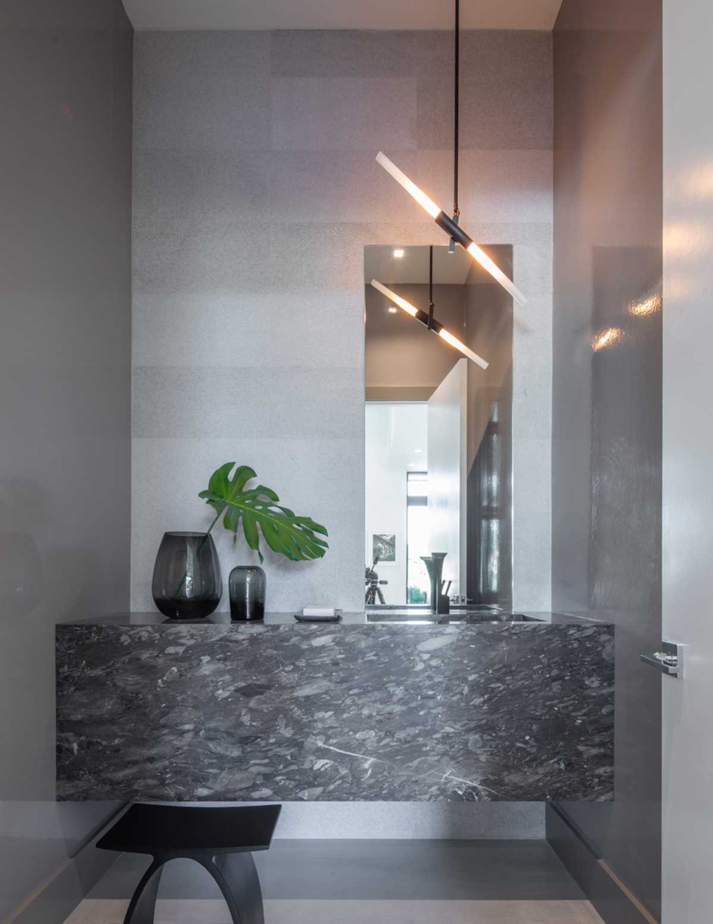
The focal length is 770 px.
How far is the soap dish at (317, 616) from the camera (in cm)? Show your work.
Endpoints: (294, 615), (341, 615)
Real size ≈ 14.4 cm
Size in the image = 341 - 294 = 47 px
Distance = focal length · real size / size in the image = 770 · 14.4 / 47 = 235.9 cm
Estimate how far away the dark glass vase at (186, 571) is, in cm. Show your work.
Endpoints: (186, 531), (186, 620)
Real size ≈ 27.2 cm
Size in the image = 620 - 531 = 89 px
Distance = focal length · real size / size in the image = 770 · 27.2 / 89 = 235.3 cm
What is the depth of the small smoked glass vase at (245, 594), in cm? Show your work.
Endpoints: (247, 565), (247, 622)
Real size ≈ 17.5 cm
Size in the image = 622 - 565 = 57 px
Distance = focal length · real size / size in the image = 770 · 17.5 / 57 = 236.4 cm
